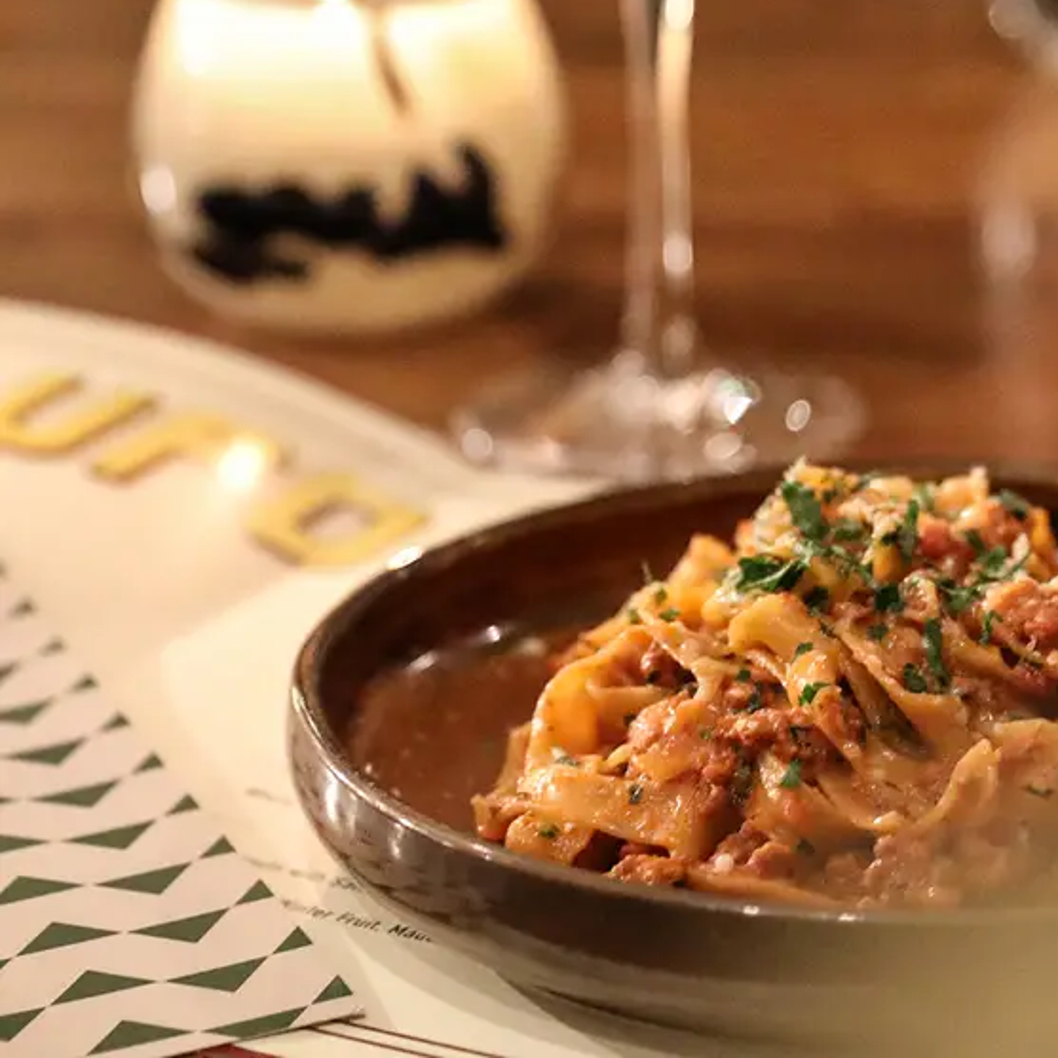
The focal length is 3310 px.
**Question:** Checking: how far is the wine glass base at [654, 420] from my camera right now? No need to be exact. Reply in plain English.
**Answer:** It's about 571 mm away.

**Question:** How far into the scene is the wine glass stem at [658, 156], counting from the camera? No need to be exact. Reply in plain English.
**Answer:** It's roughly 596 mm from the lens.

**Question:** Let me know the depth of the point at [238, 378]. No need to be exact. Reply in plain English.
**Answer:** The camera is 574 mm from the point at [238, 378].

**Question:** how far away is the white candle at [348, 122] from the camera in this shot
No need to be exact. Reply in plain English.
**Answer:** 594 mm from the camera.

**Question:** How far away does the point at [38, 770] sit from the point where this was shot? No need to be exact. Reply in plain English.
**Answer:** The point at [38, 770] sits about 453 mm away.

